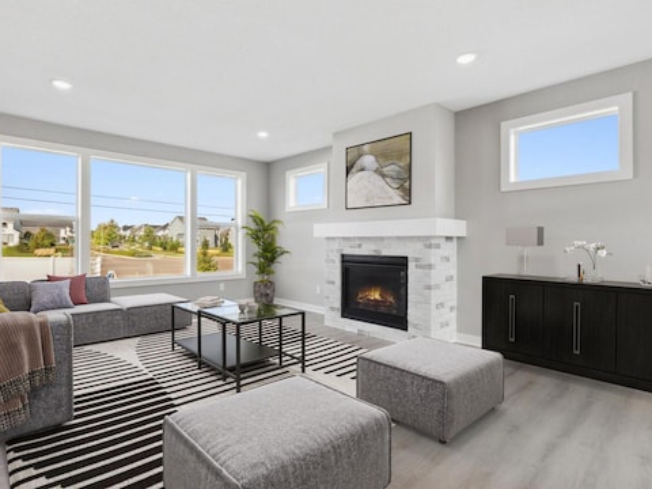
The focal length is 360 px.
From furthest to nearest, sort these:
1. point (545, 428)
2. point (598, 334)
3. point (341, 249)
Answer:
1. point (341, 249)
2. point (598, 334)
3. point (545, 428)

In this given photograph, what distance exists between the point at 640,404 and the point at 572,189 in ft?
6.18

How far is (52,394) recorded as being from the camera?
2.06 metres

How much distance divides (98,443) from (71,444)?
0.48 ft

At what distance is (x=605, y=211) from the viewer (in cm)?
346

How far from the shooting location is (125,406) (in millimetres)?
2443

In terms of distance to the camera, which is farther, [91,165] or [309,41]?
[91,165]

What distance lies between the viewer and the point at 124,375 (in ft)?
9.84

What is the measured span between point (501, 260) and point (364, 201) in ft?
5.61

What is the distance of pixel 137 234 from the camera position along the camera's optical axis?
544 centimetres

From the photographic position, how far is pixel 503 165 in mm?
4032

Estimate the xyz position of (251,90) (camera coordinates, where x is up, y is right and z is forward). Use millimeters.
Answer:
(1581, -770, 3665)

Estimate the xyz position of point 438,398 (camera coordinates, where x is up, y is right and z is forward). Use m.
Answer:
(-0.88, 0.63, 2.13)

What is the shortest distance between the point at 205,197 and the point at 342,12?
173 inches

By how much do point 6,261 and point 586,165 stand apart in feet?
21.5

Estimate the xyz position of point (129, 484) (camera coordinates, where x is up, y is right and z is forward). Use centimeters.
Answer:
(-115, -94, 167)

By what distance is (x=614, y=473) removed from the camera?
194 centimetres

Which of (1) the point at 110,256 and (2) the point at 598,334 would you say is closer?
(2) the point at 598,334

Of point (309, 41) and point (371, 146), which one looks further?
point (371, 146)

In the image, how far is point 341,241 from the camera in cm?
500

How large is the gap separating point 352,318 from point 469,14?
350 cm

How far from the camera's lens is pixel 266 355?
324cm

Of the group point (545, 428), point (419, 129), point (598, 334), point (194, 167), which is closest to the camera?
point (545, 428)
